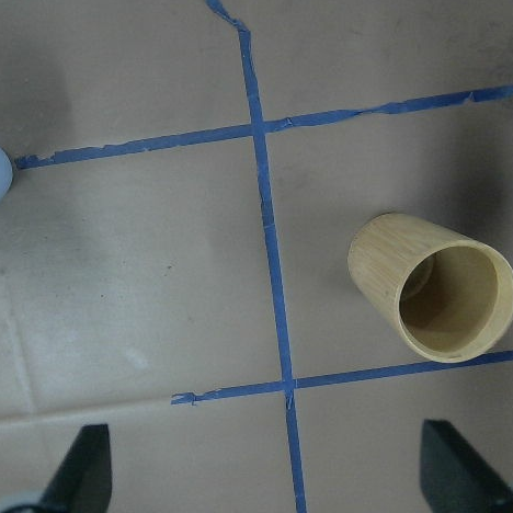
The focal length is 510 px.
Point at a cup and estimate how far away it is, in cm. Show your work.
Pixel: (437, 283)
Edges: (374, 219), (496, 341)
Size in pixels = sqrt((496 - 374)**2 + (341 - 219)**2) = 173 px
Physical size ~ 13.7 cm
Distance = focal length * physical size / size in pixels = 510 * 13.7 / 173 = 40.4 cm
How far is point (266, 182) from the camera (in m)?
0.437
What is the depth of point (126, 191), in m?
0.439
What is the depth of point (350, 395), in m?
0.481
